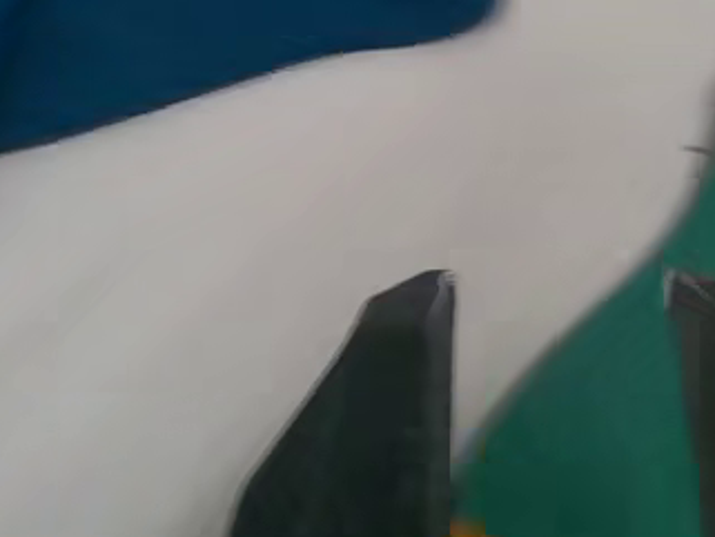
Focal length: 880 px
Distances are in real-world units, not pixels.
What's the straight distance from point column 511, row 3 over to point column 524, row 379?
0.131 meters.
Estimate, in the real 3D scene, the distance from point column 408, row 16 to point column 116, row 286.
0.112 meters.
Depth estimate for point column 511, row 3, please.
0.261 meters.
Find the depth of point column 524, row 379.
0.183 meters.
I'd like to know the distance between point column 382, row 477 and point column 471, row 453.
0.107 meters.
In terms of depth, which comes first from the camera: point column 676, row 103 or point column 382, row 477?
Point column 382, row 477.
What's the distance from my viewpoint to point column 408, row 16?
0.246 meters.
